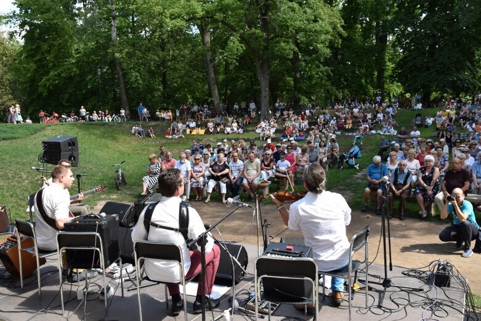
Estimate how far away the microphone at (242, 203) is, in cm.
451.6
